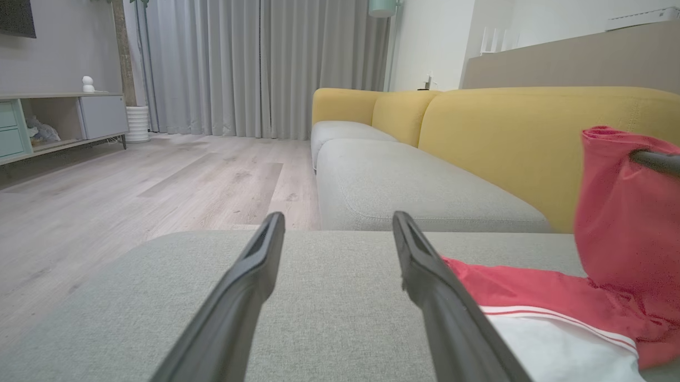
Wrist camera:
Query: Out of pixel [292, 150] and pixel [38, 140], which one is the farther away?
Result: pixel [292, 150]
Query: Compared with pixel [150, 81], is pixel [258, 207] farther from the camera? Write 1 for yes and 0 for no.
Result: 0
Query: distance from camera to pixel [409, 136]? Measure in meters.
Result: 1.77 meters
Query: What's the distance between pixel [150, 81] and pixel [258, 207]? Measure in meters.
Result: 2.94 meters
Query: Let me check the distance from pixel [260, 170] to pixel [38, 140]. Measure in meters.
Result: 1.48 meters
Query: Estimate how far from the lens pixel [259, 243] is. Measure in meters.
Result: 0.09 meters
